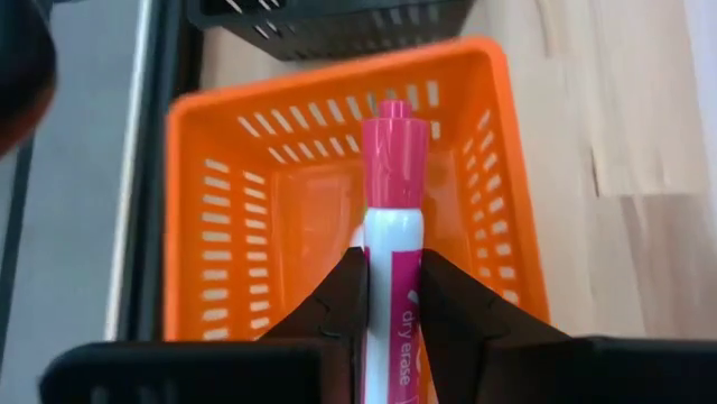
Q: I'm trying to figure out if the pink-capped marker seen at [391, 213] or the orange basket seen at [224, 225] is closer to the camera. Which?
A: The pink-capped marker.
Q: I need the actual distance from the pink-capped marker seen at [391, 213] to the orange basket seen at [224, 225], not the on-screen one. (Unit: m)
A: 0.078 meters.
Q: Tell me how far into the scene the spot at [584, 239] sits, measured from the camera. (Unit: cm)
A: 14.2 centimeters.
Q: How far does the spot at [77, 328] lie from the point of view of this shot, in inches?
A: 8.3 inches.
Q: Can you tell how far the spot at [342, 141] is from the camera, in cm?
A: 15.2 centimeters.
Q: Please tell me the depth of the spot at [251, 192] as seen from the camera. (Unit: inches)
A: 6.2 inches.
